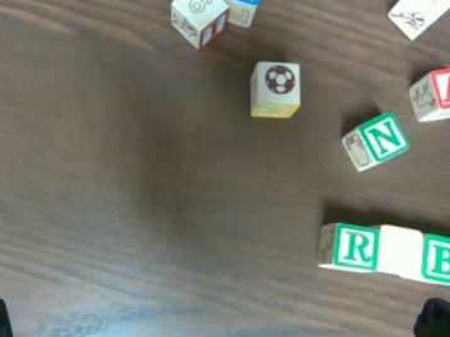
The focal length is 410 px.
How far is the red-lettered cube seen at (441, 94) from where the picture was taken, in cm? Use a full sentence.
The red-lettered cube seen at (441, 94) appears at a camera distance of 29.3 centimeters.

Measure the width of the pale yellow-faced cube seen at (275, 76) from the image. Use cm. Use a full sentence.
Measured across, the pale yellow-faced cube seen at (275, 76) comes to 3.3 centimeters.

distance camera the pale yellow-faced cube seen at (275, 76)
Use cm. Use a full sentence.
The distance between the lens and the pale yellow-faced cube seen at (275, 76) is 28.3 centimeters.

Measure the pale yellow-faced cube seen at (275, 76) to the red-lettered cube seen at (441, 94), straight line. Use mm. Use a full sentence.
The straight-line distance between the pale yellow-faced cube seen at (275, 76) and the red-lettered cube seen at (441, 94) is 121 millimeters.

